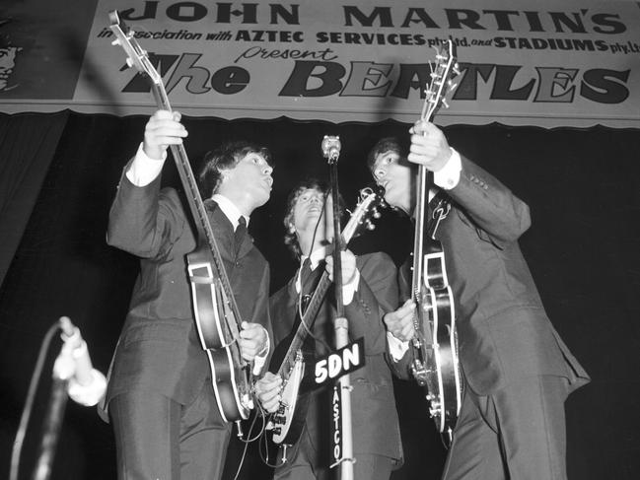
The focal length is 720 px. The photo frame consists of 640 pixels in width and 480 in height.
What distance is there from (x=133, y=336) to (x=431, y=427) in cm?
197

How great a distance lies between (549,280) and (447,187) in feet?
8.06

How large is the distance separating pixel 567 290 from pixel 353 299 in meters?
2.15

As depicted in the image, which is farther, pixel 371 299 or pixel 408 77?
pixel 408 77

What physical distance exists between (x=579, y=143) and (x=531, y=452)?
3.40 m

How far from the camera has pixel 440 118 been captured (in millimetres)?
4824

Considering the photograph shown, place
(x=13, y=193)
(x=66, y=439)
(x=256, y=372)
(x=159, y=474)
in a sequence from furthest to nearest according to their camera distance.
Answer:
1. (x=13, y=193)
2. (x=66, y=439)
3. (x=256, y=372)
4. (x=159, y=474)

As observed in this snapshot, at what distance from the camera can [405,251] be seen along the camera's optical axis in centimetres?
418

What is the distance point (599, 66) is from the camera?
16.6ft

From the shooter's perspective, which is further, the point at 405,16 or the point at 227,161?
the point at 405,16

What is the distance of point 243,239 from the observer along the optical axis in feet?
8.85

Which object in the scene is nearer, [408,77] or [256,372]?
[256,372]

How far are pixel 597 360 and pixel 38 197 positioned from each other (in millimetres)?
3492

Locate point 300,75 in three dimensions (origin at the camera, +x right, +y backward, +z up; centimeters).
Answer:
(-14, -496, 114)

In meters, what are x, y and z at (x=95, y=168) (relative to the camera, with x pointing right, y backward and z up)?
(-1.46, -4.66, 0.47)

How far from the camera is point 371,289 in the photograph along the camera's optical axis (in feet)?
9.35

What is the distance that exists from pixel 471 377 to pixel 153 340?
3.10 ft

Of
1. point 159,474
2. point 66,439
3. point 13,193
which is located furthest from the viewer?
point 13,193

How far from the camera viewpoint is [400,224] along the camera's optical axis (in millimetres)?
4285

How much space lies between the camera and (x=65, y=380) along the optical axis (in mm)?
1387

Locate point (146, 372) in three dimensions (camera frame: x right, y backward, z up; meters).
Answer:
(-0.50, -2.08, -0.38)

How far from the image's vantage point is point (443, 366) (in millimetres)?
2184

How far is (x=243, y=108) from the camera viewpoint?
15.8ft
